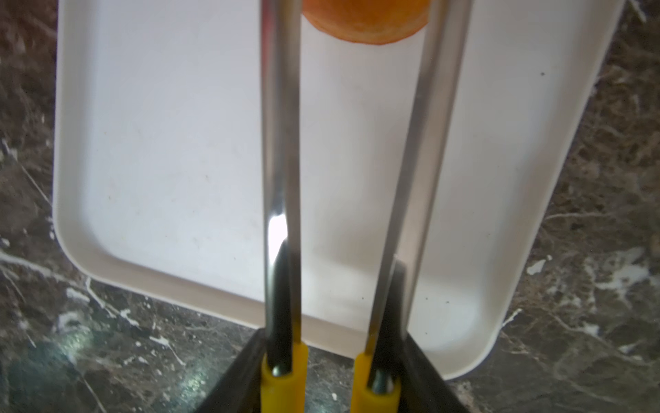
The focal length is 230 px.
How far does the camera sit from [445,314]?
14.0cm

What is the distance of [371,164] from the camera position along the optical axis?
131 millimetres

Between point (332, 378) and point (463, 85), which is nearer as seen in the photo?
point (463, 85)

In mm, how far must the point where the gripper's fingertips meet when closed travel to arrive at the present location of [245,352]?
41

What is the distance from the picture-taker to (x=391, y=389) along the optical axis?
0.209 feet

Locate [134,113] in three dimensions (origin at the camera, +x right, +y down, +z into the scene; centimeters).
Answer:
(-11.7, -5.2, 13.9)

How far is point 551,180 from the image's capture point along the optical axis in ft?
0.415

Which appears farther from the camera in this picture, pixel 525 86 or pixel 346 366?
pixel 346 366

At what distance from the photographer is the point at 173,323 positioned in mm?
161

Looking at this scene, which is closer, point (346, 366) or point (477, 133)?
point (477, 133)

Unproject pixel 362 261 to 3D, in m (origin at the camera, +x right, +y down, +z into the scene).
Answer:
(0.020, 0.031, 0.139)

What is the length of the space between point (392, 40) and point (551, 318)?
0.175 metres

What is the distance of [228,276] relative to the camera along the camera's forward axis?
0.490ft

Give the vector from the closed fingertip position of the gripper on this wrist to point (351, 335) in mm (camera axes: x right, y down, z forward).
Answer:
(14, 26, 52)

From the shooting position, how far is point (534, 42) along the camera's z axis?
0.115 m

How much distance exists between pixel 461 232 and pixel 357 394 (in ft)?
0.328

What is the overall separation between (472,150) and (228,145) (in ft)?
0.452

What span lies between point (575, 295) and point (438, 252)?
0.083 meters

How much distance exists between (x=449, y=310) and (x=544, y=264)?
5.9 cm

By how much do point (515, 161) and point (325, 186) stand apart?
0.340 ft

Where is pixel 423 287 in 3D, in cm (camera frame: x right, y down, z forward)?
(5.6, 4.6, 13.8)

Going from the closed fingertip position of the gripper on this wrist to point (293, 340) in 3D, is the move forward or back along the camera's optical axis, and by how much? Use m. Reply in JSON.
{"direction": "back", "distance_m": 0.027}

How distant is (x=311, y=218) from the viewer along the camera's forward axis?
0.138m

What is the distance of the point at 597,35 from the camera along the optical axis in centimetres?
11.5

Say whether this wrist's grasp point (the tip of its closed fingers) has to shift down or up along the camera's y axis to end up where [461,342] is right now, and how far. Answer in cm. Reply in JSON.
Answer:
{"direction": "down", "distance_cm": 2.8}
